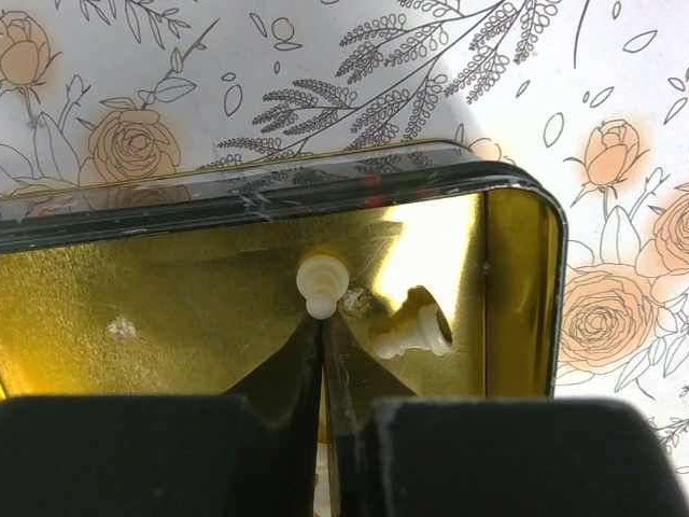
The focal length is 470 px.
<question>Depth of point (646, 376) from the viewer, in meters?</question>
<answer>around 0.17 meters</answer>
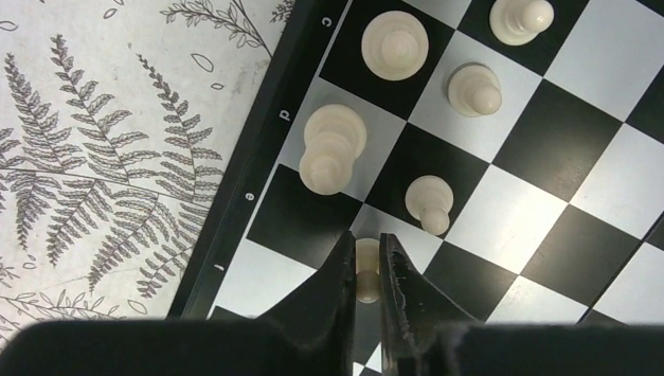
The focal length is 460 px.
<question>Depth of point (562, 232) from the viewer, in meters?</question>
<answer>around 0.15 meters</answer>
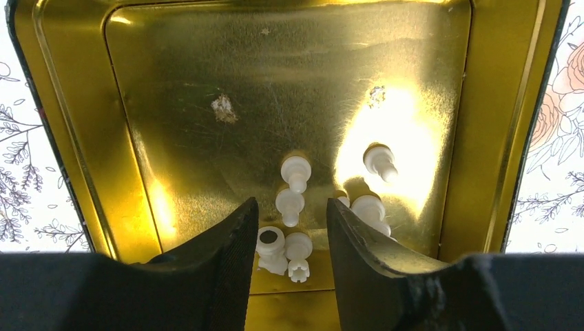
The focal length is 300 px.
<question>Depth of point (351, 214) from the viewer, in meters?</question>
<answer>around 0.12 meters</answer>
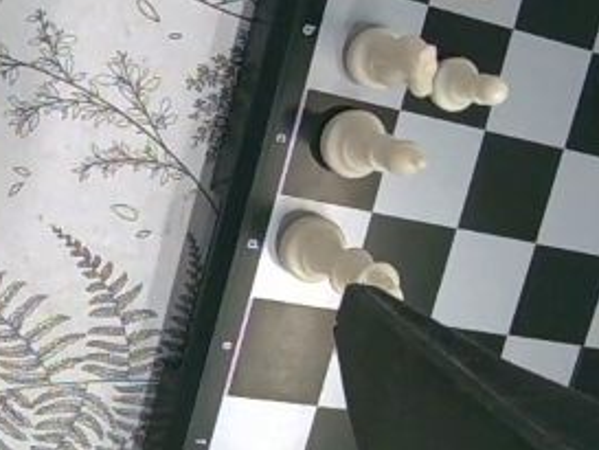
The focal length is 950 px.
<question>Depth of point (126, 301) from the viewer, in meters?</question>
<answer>around 0.28 meters</answer>
